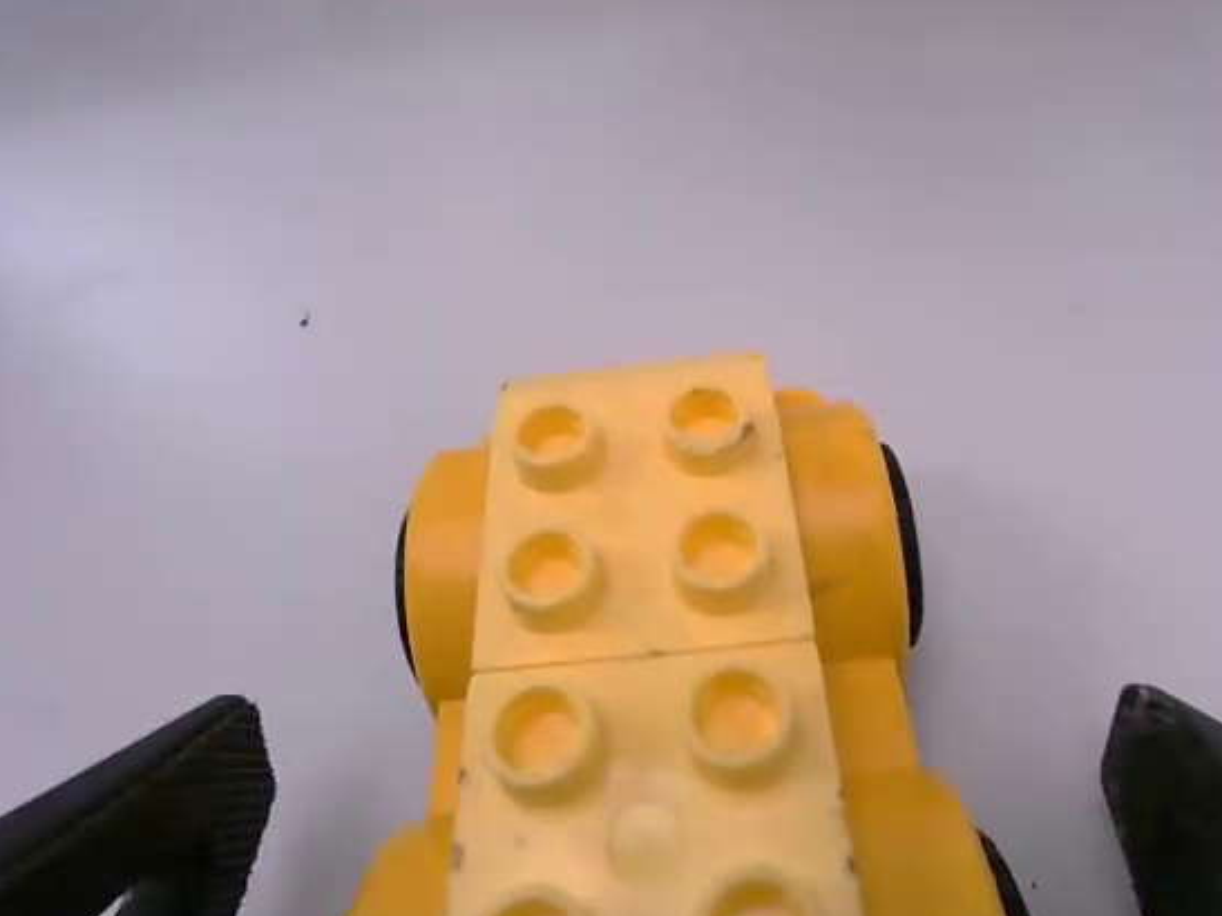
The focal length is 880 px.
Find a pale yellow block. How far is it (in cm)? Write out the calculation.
Position in the image: (597, 823)
Opposite edges: (461, 793), (841, 793)
Span in the image = 841 - 461 = 380 px
True span ≈ 3.1 cm
Depth = focal length * true span / span in the image = 880 * 3.1 / 380 = 7.2 cm
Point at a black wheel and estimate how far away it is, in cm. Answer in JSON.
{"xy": [890, 459], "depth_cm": 10.5}
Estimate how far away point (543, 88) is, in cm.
22.7
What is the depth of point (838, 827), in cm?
6.7
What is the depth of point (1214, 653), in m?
0.111
